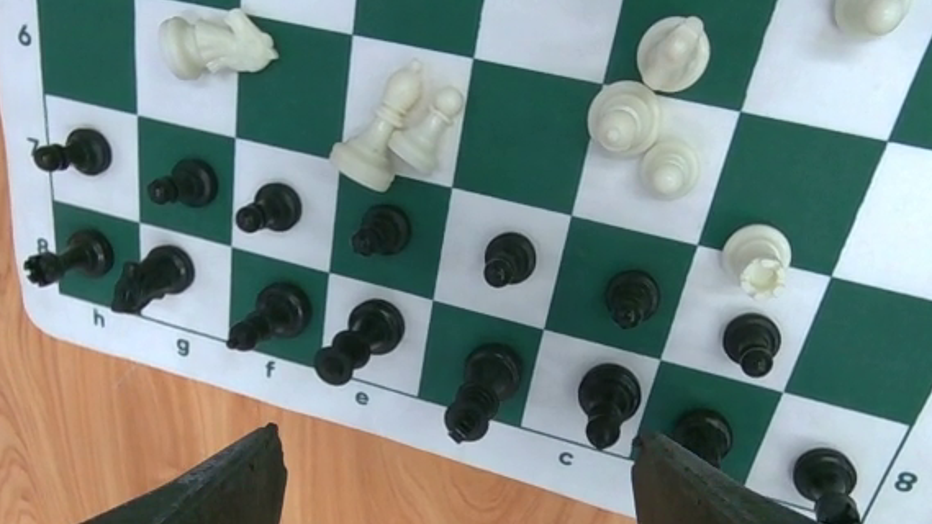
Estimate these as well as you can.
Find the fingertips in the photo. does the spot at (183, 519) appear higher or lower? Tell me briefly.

The spot at (183, 519) is lower in the photo.

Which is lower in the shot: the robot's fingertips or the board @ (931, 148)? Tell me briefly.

In the shot, the robot's fingertips appear lower than the board @ (931, 148).

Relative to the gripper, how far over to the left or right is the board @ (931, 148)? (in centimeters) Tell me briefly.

Looks like 11.9 centimetres right.

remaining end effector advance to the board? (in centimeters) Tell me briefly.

Roughly 7.3 centimetres.

